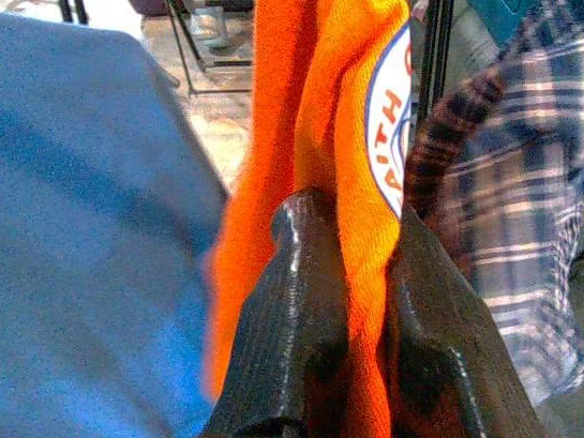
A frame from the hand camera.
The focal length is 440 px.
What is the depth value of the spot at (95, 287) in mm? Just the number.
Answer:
339
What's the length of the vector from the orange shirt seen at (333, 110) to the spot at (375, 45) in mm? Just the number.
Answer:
13
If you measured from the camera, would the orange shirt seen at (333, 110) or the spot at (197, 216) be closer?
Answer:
orange shirt seen at (333, 110)
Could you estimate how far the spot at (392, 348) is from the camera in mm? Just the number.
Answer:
62
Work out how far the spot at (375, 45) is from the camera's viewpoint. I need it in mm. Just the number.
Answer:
68
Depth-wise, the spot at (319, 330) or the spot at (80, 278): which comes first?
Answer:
spot at (319, 330)
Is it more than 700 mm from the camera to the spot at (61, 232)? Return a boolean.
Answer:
False
